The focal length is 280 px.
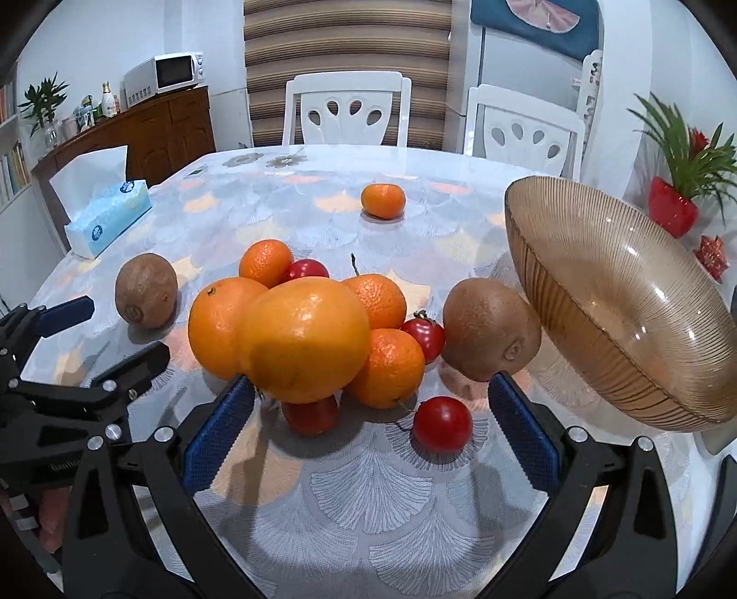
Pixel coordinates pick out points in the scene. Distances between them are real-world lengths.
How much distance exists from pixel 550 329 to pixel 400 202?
191 millimetres

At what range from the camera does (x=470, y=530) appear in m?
0.092

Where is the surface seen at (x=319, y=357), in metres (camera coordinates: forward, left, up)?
(0.092, 0.016, -0.021)

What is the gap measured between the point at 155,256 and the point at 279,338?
0.163 meters

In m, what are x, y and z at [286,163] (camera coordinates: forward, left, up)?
(0.462, 0.149, 0.240)

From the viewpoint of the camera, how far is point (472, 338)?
0.426ft

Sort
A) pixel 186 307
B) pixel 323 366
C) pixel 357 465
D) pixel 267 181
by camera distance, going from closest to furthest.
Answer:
pixel 323 366, pixel 357 465, pixel 186 307, pixel 267 181

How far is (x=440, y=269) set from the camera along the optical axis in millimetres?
227

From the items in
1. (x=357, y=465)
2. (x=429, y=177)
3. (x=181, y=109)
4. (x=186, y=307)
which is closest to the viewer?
(x=357, y=465)

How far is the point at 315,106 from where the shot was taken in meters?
0.682

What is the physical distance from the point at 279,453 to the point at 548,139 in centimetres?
89.4

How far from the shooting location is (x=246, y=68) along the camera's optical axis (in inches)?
50.20

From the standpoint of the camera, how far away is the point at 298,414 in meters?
0.122

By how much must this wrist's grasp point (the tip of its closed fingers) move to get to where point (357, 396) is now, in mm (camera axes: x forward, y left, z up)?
(2, 7, -12)

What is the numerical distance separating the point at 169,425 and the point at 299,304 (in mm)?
122

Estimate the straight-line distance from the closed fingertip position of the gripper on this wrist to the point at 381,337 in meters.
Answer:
0.018

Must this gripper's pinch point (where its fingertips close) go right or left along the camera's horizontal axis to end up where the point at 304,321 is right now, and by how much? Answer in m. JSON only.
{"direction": "left", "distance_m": 0.022}

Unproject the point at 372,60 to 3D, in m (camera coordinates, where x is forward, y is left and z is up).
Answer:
(1.243, -0.023, 1.374)

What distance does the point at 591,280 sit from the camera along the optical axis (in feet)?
0.713

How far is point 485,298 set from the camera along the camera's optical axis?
132 mm

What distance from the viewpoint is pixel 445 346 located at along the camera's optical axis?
6.02 inches

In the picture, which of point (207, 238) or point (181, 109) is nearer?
point (207, 238)

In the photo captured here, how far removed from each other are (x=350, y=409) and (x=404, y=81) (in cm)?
79.3

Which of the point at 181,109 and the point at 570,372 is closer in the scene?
the point at 570,372

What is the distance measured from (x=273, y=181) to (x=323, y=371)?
12.76 inches

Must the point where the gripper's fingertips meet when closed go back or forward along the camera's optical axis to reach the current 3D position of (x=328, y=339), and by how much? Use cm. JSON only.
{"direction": "back", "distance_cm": 3.5}

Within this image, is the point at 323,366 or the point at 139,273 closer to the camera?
the point at 323,366
